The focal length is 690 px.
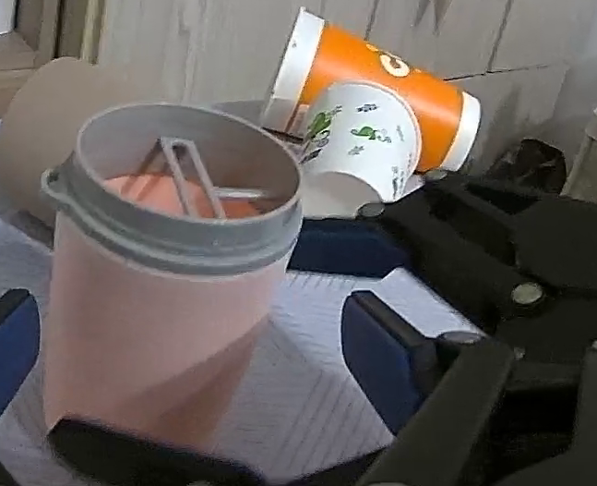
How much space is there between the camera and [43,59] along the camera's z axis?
2.163 feet

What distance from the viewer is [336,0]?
0.80 m

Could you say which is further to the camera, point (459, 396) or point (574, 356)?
point (574, 356)

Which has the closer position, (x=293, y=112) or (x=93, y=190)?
(x=93, y=190)

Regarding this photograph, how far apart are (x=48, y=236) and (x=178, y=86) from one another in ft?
1.47

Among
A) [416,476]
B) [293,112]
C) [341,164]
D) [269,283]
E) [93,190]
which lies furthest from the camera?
[293,112]

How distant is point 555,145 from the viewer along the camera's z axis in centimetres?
145.6

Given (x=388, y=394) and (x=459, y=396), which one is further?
(x=388, y=394)

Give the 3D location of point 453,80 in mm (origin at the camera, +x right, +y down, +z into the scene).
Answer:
(260, -258, 1093)

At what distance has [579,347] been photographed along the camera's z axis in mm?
149

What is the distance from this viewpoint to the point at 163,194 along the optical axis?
175mm

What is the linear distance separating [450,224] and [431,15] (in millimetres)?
817

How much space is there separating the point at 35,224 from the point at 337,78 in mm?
202

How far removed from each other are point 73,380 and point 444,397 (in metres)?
0.12

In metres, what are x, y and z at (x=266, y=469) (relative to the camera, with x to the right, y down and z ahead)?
(-0.009, 0.081, 0.236)

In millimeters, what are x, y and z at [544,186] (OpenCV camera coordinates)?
(496, -99, 1316)

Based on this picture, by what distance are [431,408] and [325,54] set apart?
35.5 cm

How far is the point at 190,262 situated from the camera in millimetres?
152

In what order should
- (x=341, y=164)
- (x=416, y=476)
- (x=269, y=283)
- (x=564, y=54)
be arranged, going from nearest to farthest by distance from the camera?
(x=416, y=476)
(x=269, y=283)
(x=341, y=164)
(x=564, y=54)

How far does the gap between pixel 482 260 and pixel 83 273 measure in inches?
4.03

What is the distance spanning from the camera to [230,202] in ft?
0.59

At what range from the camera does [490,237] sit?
0.19 metres

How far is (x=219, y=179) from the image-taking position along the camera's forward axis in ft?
0.62
